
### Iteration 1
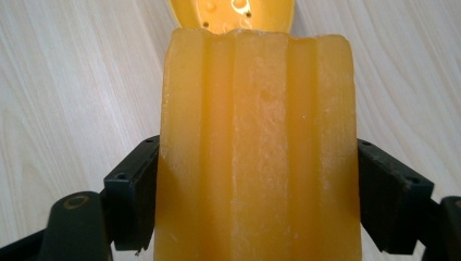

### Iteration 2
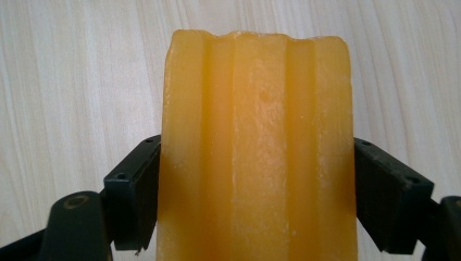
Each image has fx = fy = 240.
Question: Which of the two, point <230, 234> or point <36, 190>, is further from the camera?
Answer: point <36, 190>

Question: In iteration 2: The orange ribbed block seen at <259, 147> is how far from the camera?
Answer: 7.8cm

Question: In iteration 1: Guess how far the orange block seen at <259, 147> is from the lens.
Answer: 7.5cm

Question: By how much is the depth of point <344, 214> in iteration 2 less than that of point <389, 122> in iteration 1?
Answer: 11.7cm

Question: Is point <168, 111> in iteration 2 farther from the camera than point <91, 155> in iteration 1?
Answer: no

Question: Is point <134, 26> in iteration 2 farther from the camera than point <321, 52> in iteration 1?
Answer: yes

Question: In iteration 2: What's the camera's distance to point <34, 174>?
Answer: 17.5cm

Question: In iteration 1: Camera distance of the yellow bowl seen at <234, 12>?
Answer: 18.8cm

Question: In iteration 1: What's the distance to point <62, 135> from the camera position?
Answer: 17.9cm

